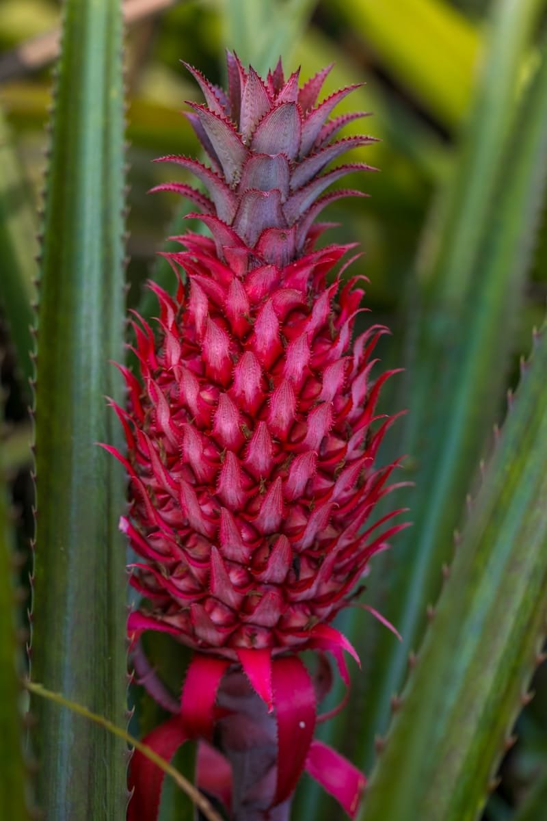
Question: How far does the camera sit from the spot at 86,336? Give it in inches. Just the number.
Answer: 17.0

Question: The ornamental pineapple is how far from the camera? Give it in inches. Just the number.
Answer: 15.3

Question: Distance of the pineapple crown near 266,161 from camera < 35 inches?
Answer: Yep.

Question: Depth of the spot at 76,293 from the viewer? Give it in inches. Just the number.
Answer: 17.1

